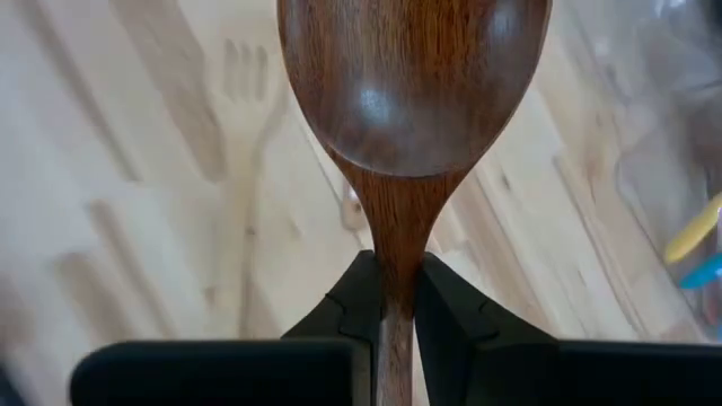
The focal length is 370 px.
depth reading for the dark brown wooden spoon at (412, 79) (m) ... 0.079
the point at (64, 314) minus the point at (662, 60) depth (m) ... -0.093
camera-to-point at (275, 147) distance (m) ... 0.306
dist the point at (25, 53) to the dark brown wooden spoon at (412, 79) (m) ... 0.341
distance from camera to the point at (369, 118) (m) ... 0.082
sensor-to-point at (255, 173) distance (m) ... 0.303
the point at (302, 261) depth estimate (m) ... 0.309
